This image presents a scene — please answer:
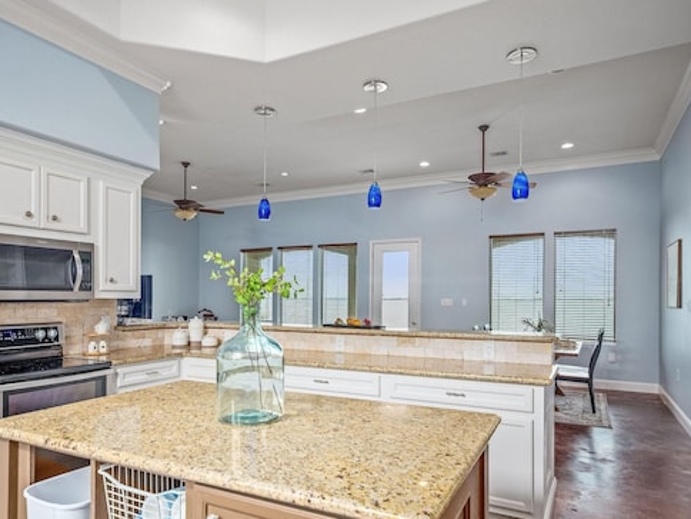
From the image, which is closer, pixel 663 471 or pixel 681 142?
pixel 663 471

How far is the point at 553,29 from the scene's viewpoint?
106 inches

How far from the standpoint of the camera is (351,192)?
8.11 meters

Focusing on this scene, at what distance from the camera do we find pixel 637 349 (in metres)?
6.24

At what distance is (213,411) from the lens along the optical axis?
5.68 feet

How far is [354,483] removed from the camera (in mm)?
1082

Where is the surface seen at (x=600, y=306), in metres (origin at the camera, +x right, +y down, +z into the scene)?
(3.33, 0.61, 6.44)

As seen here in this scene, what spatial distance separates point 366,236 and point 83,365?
537 cm

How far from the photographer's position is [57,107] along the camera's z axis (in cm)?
288

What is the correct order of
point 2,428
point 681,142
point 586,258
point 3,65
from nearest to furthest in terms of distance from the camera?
1. point 2,428
2. point 3,65
3. point 681,142
4. point 586,258

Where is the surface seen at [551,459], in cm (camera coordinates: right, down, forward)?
(126, 123, 303)

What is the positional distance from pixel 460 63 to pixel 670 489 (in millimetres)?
3109

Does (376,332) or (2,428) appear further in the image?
(376,332)

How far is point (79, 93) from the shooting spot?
2.99 m

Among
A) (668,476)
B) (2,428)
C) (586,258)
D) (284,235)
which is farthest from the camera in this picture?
(284,235)

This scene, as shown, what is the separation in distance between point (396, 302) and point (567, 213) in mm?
2762

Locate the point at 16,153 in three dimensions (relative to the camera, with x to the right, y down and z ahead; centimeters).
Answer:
(-190, -61, 278)

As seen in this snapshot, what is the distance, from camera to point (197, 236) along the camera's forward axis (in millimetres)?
9446

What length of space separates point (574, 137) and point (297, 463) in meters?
5.56

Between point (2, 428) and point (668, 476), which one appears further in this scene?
point (668, 476)

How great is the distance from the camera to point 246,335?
5.21 feet

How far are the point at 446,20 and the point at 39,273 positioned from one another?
2.80m

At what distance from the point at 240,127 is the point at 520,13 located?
338 cm
